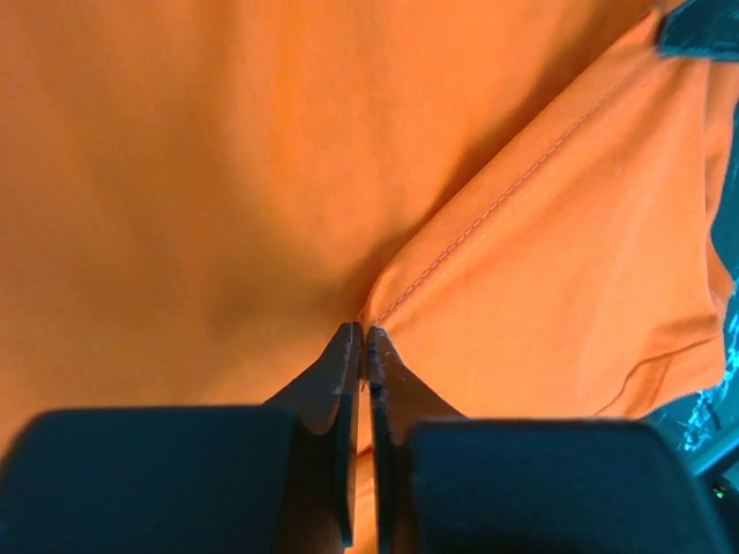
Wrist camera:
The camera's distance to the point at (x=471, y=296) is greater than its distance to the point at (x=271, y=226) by 44 mm.
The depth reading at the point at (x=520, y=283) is 185 mm.
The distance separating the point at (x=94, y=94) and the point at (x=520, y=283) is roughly 156 mm.
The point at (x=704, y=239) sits 228 mm from the camera.
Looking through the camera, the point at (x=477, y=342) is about 190 mm away.
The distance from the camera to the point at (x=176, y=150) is 114 mm.
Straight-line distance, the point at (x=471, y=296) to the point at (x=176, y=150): 116 mm.
